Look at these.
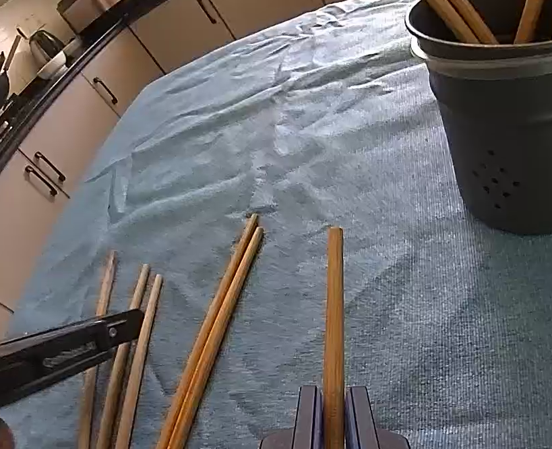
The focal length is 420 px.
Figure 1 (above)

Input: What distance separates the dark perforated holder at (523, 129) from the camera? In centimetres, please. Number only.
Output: 12.8
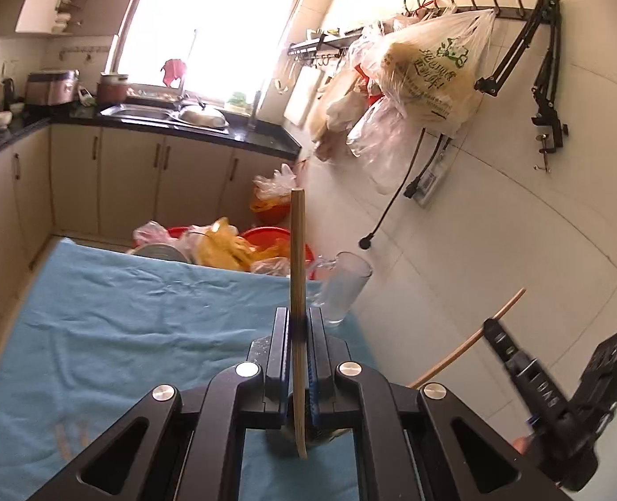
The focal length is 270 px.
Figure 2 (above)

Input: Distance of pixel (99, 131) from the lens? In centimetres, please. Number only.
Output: 97.4
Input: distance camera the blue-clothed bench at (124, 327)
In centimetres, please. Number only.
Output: 36.7
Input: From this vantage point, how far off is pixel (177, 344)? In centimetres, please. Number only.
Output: 39.3
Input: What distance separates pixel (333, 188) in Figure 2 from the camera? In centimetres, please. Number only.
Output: 101.9
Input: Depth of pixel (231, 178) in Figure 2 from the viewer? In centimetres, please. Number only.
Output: 137.5
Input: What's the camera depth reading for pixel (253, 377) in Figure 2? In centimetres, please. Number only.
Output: 7.4
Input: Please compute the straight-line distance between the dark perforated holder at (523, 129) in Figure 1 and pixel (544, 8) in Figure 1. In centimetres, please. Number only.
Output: 6.7
